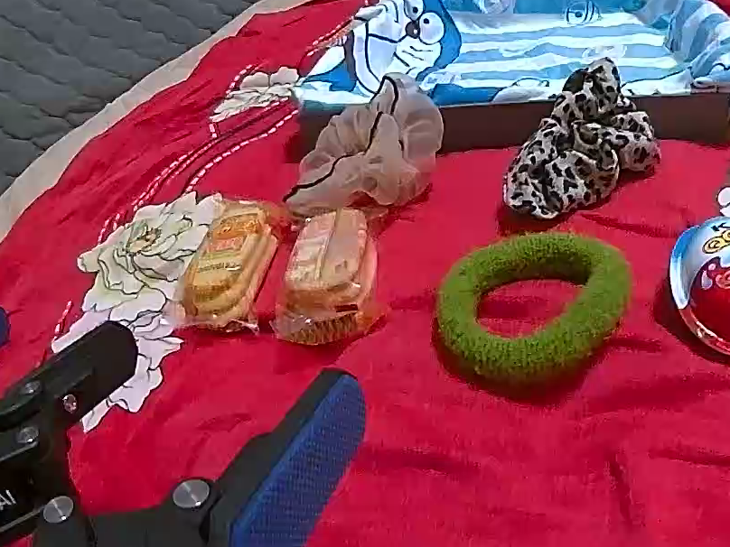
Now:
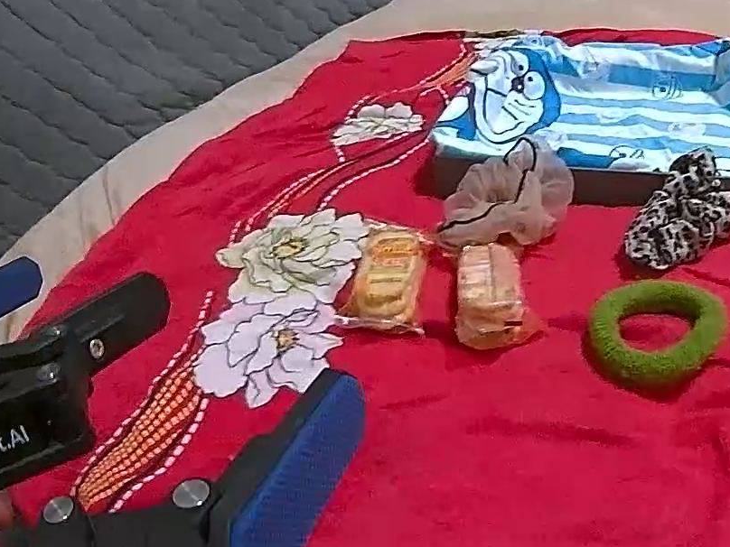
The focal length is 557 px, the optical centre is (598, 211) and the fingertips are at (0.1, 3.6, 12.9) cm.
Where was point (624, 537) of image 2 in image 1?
out of view
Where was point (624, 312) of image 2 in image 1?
[488, 282]
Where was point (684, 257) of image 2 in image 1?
[581, 200]
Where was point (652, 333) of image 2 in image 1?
[526, 309]
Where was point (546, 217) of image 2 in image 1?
[406, 169]
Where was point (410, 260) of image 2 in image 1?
[246, 239]
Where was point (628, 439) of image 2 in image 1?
[478, 467]
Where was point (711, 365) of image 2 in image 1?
[611, 347]
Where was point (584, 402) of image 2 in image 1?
[424, 413]
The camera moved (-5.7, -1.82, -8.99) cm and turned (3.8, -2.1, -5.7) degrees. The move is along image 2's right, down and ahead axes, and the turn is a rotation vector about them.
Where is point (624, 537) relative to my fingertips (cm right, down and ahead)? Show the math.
Match in image 1: out of view, so can't triangulate
Depth by eye ≈ 21.5 cm
Right of the camera ≈ 1.2 cm
Down from the camera ≈ 14.4 cm
Offset = (right, down, depth) - fingertips = (1.2, 14.4, 21.5) - (0.1, 3.6, 12.9) = (1.1, 10.8, 8.6) cm
Between the fingers? no
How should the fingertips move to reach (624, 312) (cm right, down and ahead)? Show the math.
Match in image 1: (488, 282)
Lens distortion: small
Without the rotation = (488, 282) rotated by (-3.8, 2.1, 5.7) degrees = (500, 309)
Parallax in x = 500 - 624 = -124 px
Pixels from centre = 500 - 598 = -98 px
Depth = (focal length · move right - pixels from centre · move ahead) / parallax = (557 · (-5.7) - (-98) · (-8.99)) / (-124) = (-3174.9 - 881.02) / (-124) = -4055.92 / (-124) = 32.7 cm
Right of the camera = (x - centre x) · depth / focal length = (624 - 598) · 32.7 / 557 = 1.5 cm
Down from the camera = (y - centre y) · depth / focal length = (312 - 211) · 32.7 / 557 = 5.9 cm
Offset = (right, down, depth) - fingertips = (1.5, 5.9, 32.7) - (0.1, 3.6, 12.9) = (1.4, 2.3, 19.8) cm
Between the fingers? no
